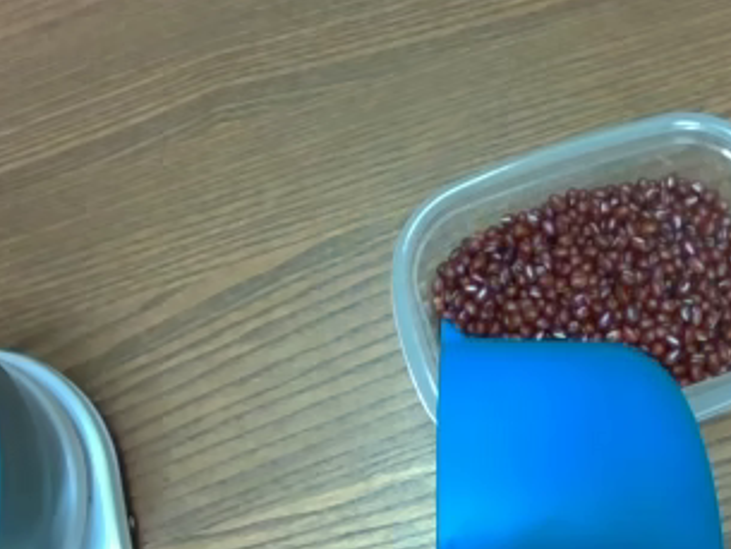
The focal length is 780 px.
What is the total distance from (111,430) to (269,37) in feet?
0.726

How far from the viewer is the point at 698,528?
0.099 meters

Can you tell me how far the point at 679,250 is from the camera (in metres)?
0.309

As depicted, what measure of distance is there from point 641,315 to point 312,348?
157mm

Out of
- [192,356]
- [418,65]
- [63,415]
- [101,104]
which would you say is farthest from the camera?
[101,104]

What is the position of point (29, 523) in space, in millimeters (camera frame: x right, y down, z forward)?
(-125, 94, 303)

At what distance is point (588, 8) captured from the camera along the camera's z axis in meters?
0.407

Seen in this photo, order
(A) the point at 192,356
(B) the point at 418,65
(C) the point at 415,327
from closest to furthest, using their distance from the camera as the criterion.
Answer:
(C) the point at 415,327
(A) the point at 192,356
(B) the point at 418,65

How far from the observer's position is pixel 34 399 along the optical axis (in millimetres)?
350

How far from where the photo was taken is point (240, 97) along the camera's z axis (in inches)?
16.95

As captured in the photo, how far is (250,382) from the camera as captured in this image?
380 mm

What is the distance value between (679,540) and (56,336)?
36.6cm

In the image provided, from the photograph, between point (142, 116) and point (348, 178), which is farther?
point (142, 116)

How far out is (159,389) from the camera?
38.8 centimetres

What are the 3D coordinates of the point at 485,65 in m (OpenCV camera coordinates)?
(0.064, -0.108, 0.408)

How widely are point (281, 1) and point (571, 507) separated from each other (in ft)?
1.297

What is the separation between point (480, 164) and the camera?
392mm

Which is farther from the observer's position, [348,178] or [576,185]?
[348,178]

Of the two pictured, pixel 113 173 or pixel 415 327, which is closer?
pixel 415 327

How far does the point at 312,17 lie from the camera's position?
437mm

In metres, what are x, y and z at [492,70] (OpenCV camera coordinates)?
(0.067, -0.105, 0.407)

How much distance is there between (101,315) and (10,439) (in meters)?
0.120

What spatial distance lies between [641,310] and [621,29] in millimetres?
172
